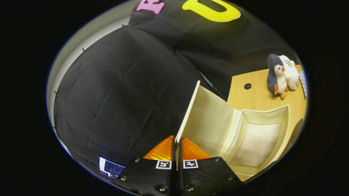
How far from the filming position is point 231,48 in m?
0.419

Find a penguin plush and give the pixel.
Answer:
(276, 73)

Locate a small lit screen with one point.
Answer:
(108, 166)

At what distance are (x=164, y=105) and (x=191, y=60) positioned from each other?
0.565m

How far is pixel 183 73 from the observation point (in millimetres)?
779

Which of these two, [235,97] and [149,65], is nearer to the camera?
[235,97]

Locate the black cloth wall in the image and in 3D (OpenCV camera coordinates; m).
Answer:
(122, 89), at (-0.396, -0.099, 0.557)

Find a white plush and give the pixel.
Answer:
[291,72]

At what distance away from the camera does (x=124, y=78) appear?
559mm

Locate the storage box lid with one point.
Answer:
(188,114)

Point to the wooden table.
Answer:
(253, 78)

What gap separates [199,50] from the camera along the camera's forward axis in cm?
62.3

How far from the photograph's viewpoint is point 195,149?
0.315 feet

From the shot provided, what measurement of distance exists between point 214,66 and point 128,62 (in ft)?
2.443

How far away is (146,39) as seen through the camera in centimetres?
59.7

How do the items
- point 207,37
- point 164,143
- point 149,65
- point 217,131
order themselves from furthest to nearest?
point 149,65, point 207,37, point 217,131, point 164,143

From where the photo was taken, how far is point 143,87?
63.0 centimetres

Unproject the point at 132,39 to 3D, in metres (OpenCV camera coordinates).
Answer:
(-0.406, -0.644, 0.542)

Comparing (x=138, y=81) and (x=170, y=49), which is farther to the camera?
(x=170, y=49)

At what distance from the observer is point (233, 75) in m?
0.673

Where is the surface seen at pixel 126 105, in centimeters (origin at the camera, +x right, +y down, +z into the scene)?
(-36.9, 2.8, 57.0)

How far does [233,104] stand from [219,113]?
365mm

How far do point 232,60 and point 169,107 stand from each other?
66.9 cm
